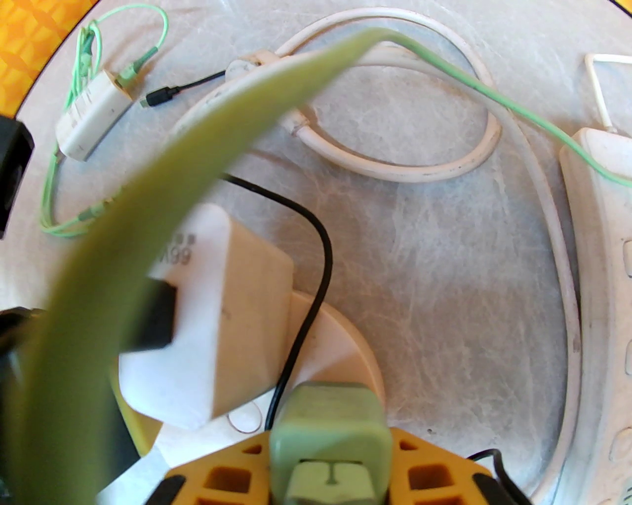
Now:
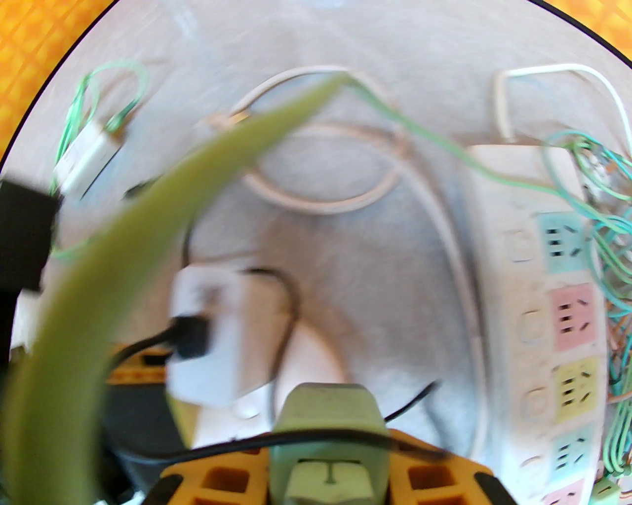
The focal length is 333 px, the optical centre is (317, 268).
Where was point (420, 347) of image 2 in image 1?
[511, 374]
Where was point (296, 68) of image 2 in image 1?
[359, 15]
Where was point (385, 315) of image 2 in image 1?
[475, 331]
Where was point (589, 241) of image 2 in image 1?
out of view
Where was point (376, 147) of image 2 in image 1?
[466, 113]
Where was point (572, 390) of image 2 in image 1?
out of view
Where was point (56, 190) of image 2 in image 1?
[57, 151]
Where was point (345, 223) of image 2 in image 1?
[430, 204]
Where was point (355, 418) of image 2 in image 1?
on the gripper
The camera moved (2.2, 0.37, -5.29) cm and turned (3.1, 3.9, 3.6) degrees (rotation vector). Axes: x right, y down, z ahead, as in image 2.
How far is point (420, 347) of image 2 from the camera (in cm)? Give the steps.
In image 1: (511, 374)
Lens distortion: too large to triangulate
Depth by eye ≈ 17.9 cm
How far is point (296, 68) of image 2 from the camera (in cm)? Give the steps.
In image 1: (359, 15)
Lens distortion: too large to triangulate
Depth by eye ≈ 21.9 cm
